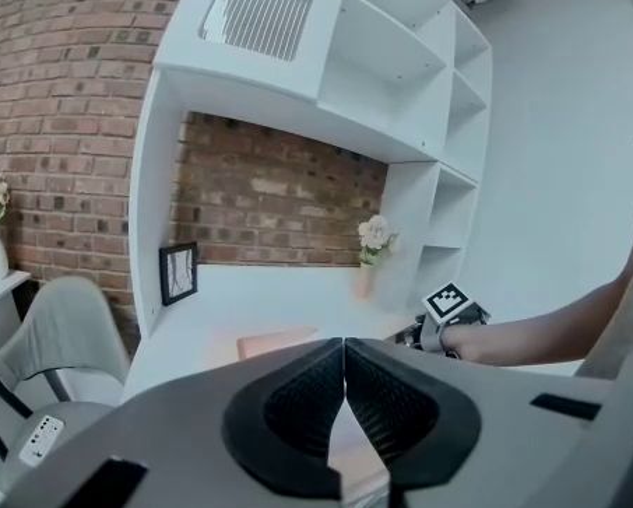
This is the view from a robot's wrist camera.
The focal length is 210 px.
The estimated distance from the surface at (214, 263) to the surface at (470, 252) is 104 cm.
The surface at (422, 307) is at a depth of 73 cm.
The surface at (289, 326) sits 45 cm from the camera.
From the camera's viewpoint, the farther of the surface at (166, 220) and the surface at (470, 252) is the surface at (470, 252).
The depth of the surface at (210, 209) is 64 cm.
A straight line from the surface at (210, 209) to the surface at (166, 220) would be 15 cm long.
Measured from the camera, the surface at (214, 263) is 69 cm away.
